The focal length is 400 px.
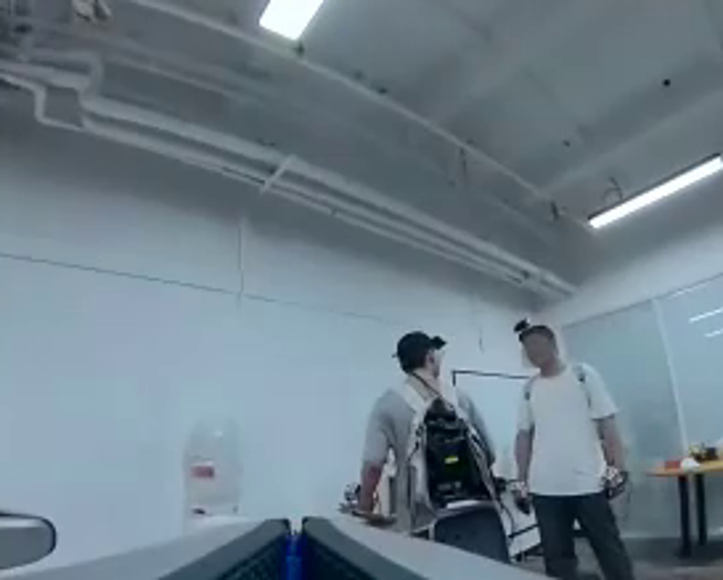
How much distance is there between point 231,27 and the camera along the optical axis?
5.354ft

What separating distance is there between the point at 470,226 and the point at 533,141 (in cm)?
101.8

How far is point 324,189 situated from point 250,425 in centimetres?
154.0

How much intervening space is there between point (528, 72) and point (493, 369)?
8.552 feet

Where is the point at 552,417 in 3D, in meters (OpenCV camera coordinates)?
(1.094, 0.696, 2.127)

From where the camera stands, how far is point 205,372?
2090mm

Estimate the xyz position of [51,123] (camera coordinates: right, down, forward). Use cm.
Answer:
(-156.5, -91.3, 164.5)

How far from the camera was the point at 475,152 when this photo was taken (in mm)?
2628

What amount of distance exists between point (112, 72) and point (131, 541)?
271.3 cm

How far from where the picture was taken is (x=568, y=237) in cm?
471.2

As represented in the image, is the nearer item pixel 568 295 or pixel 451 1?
pixel 451 1

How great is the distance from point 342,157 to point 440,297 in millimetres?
1506

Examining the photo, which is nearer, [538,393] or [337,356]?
[538,393]

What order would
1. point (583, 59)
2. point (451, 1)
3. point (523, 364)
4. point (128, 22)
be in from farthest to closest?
point (523, 364) > point (583, 59) > point (451, 1) > point (128, 22)

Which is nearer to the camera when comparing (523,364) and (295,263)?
(295,263)

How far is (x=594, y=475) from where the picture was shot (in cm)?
188.6

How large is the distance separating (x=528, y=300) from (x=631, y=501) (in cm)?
246.9

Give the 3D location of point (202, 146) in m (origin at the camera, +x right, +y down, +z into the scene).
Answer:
(-0.873, -0.823, 2.092)

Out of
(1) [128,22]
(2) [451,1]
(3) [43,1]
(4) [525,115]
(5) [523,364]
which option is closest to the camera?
(3) [43,1]

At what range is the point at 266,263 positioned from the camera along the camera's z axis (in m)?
2.613

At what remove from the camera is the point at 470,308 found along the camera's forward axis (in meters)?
3.879

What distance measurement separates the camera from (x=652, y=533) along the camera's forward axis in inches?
123.67

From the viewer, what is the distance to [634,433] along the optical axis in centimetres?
361.4
